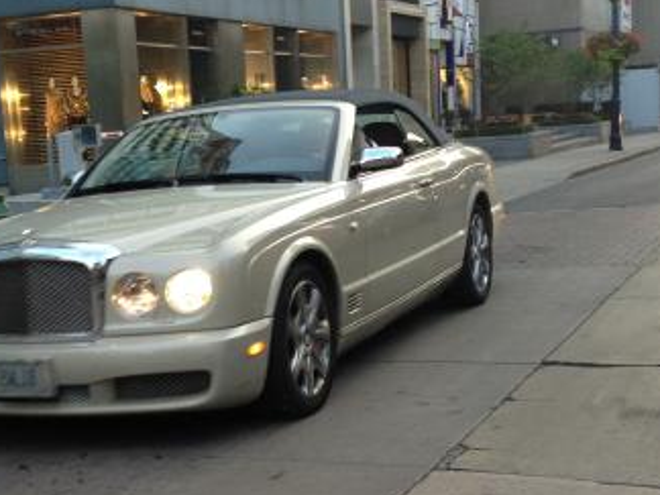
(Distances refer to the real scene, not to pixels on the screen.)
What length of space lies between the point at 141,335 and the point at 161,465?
0.60 meters

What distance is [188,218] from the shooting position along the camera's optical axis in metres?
5.84

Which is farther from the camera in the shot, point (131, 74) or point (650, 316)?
point (131, 74)

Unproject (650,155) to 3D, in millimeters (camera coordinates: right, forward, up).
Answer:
(8441, 31962, 2382)

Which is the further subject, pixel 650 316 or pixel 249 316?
pixel 650 316

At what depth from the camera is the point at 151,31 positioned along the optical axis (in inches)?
1005

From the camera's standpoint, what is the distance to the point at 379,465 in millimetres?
5139

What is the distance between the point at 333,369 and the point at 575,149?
2883 centimetres

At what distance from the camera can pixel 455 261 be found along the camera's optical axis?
8.41 metres

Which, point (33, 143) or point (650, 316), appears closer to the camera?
point (650, 316)

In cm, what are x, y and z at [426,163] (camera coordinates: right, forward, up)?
(65, 810, 56)

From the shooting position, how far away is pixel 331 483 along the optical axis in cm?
492

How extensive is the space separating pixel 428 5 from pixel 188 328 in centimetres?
3865

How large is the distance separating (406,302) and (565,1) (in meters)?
48.7

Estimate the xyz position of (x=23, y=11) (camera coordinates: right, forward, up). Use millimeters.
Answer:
(-6319, 24494, 4855)

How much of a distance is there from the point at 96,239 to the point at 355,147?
2.04m

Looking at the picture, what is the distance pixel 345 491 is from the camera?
4797 mm

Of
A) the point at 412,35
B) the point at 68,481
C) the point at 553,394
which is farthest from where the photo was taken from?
the point at 412,35

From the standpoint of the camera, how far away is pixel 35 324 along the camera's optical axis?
545 centimetres

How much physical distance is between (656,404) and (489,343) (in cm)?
181

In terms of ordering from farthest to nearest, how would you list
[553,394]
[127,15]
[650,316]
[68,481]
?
[127,15] → [650,316] → [553,394] → [68,481]

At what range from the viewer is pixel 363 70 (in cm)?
3637

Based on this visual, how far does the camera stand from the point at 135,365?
207 inches
